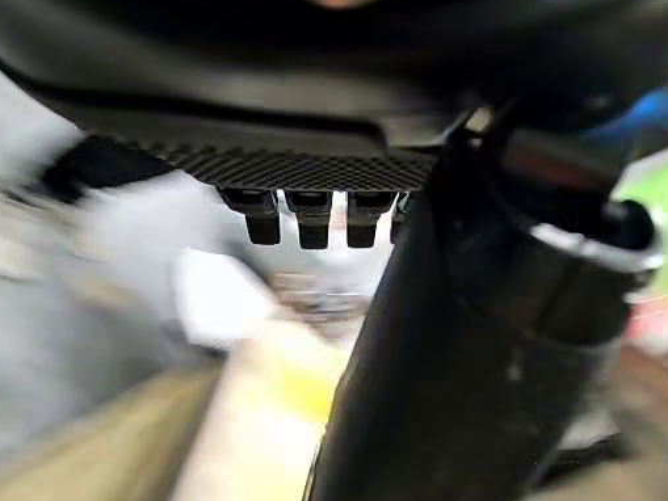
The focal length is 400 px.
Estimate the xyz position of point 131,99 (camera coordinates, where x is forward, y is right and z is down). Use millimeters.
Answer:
(55, -26, -19)

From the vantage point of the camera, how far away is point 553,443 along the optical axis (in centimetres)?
5.7

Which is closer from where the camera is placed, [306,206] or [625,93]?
[625,93]

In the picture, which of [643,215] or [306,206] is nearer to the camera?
[643,215]

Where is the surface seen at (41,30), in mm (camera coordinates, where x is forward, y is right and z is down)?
(47, -32, -24)

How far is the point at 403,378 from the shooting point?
0.195ft

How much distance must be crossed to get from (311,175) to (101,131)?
3.6 cm

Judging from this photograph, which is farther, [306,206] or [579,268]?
[306,206]

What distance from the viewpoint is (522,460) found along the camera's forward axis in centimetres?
5.8

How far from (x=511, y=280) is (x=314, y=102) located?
32 mm

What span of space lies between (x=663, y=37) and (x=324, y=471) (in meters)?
0.087

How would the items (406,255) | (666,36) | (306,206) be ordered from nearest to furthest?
(666,36) < (406,255) < (306,206)

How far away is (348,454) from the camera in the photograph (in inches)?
2.84

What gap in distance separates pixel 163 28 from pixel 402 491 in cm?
7.5

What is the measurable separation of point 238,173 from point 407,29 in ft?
0.162

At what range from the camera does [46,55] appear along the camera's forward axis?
1.96 inches

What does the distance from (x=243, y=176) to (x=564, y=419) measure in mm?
72

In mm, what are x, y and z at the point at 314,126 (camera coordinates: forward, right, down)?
(55, -3, -16)

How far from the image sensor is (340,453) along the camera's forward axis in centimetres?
7.5

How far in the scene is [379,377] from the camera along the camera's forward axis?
6.4 cm

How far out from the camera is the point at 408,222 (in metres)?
0.063

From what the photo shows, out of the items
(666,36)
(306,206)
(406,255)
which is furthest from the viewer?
(306,206)

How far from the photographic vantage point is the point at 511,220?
0.047 meters
